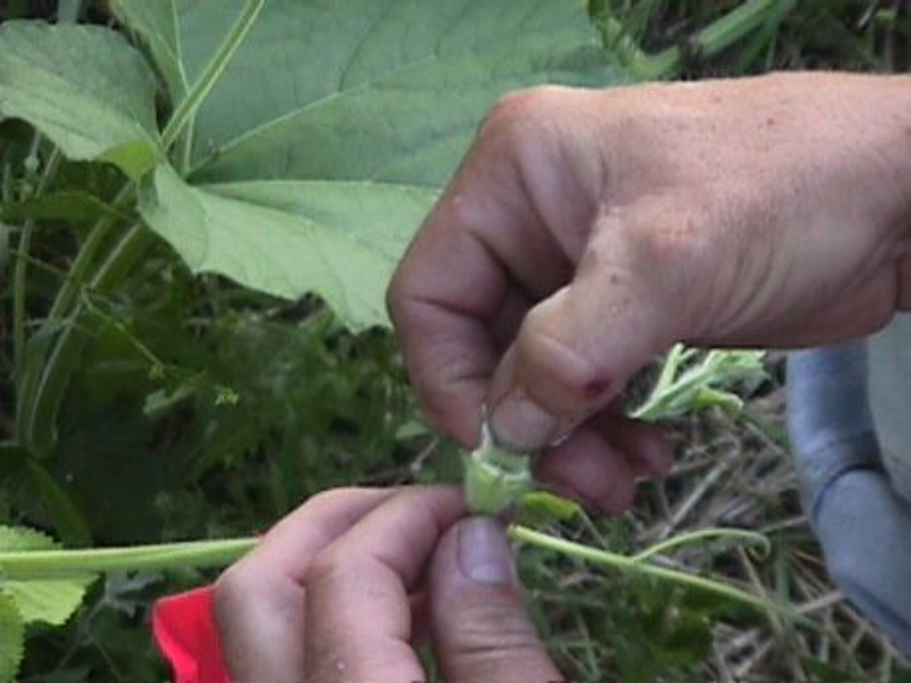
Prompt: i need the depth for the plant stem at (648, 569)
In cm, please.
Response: 86.7 centimeters.

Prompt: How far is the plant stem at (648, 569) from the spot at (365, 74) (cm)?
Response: 15.2 centimeters.

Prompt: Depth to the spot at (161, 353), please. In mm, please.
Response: 909 millimeters.

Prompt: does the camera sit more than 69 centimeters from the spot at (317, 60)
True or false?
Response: True.

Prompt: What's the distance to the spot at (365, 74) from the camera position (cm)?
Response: 87.6 centimeters.

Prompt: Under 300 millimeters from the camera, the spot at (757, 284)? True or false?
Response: False.

